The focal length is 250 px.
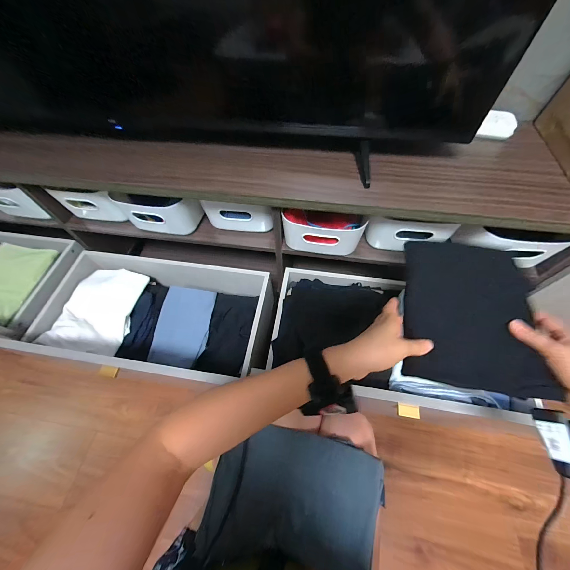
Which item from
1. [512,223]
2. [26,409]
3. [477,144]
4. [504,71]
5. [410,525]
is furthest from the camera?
[26,409]

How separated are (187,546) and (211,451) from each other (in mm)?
276

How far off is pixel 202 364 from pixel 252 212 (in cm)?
42.2

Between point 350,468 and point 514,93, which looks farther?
point 514,93

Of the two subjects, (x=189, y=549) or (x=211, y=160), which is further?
(x=211, y=160)

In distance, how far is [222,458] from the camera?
0.414 m

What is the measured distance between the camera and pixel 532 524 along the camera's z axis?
2.199ft

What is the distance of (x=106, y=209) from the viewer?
2.308ft

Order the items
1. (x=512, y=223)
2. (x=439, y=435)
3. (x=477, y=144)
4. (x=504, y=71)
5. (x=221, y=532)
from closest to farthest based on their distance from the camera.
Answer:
(x=221, y=532)
(x=504, y=71)
(x=512, y=223)
(x=477, y=144)
(x=439, y=435)

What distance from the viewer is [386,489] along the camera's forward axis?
69.5cm

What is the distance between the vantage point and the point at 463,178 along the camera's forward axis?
0.511 metres

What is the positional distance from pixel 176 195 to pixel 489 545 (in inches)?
46.48

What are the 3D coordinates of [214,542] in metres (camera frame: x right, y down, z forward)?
(-0.098, 0.359, 0.346)

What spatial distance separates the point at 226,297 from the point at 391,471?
2.271 feet

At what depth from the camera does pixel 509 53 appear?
0.381 m

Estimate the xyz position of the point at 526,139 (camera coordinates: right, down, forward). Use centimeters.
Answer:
(55.6, -33.6, 57.3)

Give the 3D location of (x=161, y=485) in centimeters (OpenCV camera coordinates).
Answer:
(-10.9, 17.8, 22.0)

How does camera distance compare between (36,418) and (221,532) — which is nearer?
(221,532)

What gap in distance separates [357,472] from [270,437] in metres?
0.141

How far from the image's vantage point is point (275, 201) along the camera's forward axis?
0.507 metres

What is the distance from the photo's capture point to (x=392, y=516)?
672 millimetres

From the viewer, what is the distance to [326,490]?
0.381 m

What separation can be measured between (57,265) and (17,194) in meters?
0.218
